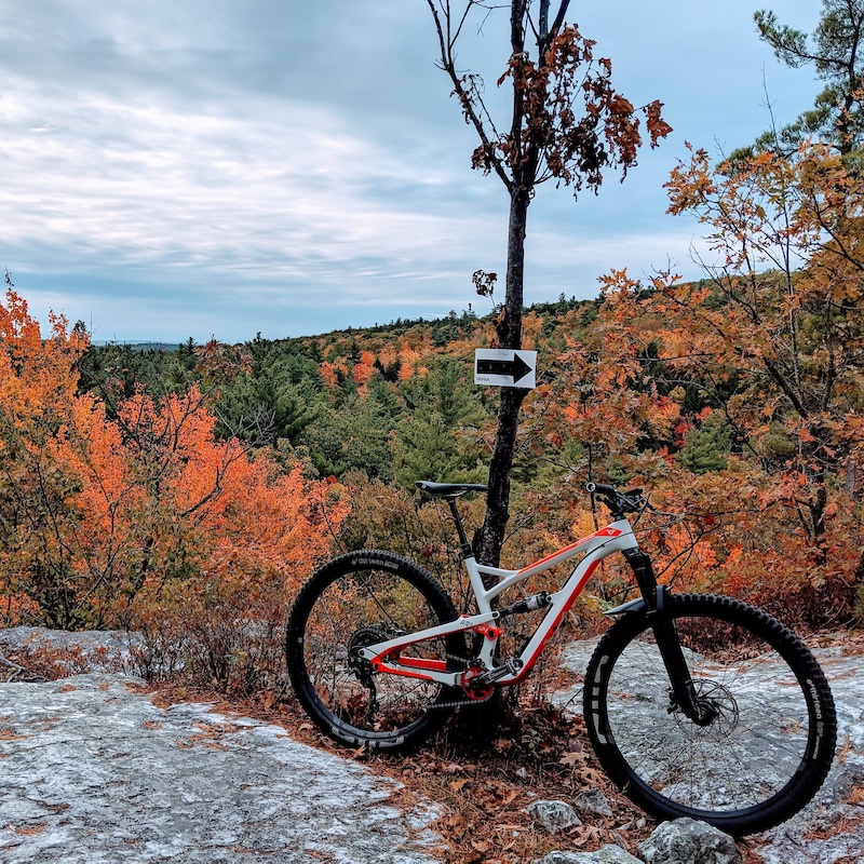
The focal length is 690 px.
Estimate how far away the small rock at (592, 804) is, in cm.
316.2
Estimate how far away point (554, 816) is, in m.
2.908
